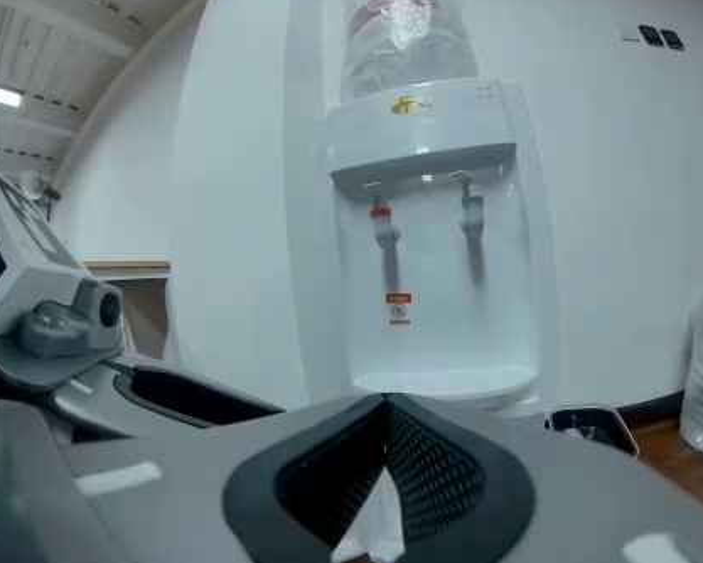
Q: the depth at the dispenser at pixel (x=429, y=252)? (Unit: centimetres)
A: The depth is 31.2 cm.
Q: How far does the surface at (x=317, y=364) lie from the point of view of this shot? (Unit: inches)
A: Maybe 23.4 in.
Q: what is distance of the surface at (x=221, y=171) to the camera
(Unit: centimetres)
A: Maybe 65.9 cm.
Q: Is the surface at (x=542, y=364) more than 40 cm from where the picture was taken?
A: Nope.
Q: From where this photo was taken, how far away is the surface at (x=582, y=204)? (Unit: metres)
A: The camera is 0.469 m from the surface at (x=582, y=204).
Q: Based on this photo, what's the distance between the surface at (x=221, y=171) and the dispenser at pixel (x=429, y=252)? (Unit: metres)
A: It comes to 0.643 m.
